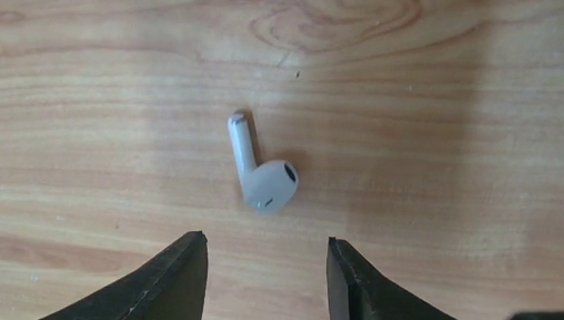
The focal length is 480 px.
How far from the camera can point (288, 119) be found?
146 millimetres

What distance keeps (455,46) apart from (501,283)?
0.252ft

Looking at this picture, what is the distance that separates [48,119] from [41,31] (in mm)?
32

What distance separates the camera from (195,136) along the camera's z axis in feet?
0.519

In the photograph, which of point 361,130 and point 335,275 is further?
point 361,130

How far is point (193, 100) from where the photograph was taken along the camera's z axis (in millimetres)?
153

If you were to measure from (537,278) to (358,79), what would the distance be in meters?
0.083

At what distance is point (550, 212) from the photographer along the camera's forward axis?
0.134 metres

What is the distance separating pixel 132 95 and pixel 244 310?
0.302 feet

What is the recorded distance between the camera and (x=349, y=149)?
0.144 metres

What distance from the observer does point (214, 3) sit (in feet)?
0.451

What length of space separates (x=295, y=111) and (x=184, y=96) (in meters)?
0.037

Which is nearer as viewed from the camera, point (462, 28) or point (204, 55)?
point (462, 28)

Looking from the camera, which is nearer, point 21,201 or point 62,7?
point 62,7

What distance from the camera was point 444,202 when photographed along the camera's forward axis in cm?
14.2

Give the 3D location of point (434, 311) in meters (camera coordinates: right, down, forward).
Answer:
(0.027, 0.027, 0.082)

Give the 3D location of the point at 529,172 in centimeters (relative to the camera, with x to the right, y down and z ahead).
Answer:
(6.9, 0.4, 13.1)

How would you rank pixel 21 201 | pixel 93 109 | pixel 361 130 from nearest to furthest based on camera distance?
pixel 361 130 → pixel 93 109 → pixel 21 201

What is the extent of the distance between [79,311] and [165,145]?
0.084 meters

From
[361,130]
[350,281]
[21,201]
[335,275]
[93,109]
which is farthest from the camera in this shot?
[21,201]

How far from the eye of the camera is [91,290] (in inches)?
8.19

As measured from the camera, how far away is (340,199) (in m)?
0.152

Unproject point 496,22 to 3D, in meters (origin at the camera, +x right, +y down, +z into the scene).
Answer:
(0.053, -0.034, 0.119)
